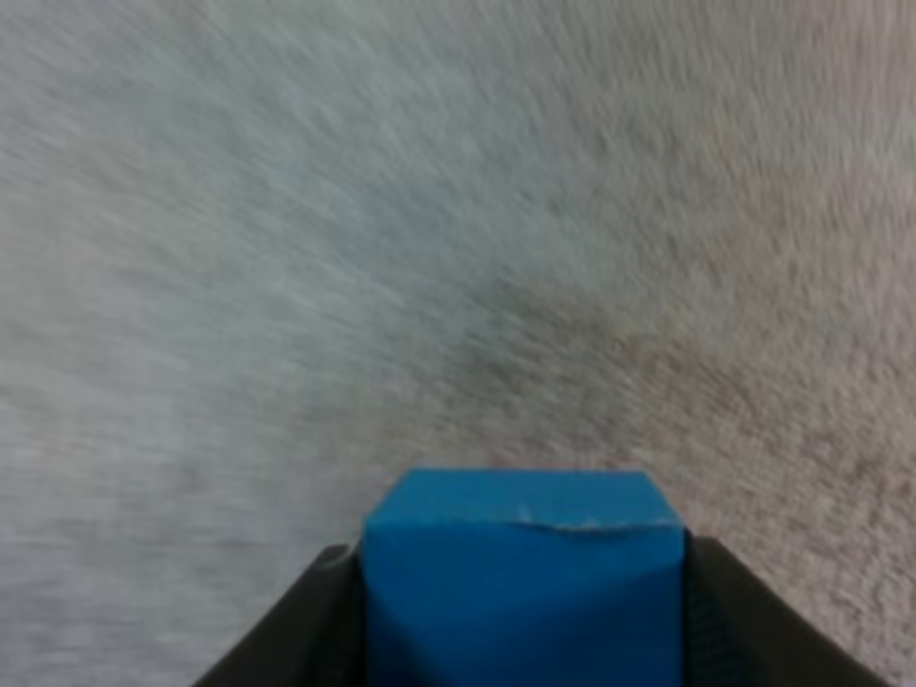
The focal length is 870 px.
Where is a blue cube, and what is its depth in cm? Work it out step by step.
Position in the image: (510, 578)
Opposite edges: (365, 578), (680, 578)
Span in the image = 680 − 365 = 315 px
True span ≈ 3.7 cm
Depth = focal length × true span / span in the image = 870 × 3.7 / 315 = 10.2 cm
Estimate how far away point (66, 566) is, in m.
0.216
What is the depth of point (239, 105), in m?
0.209
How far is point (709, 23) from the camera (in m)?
0.204
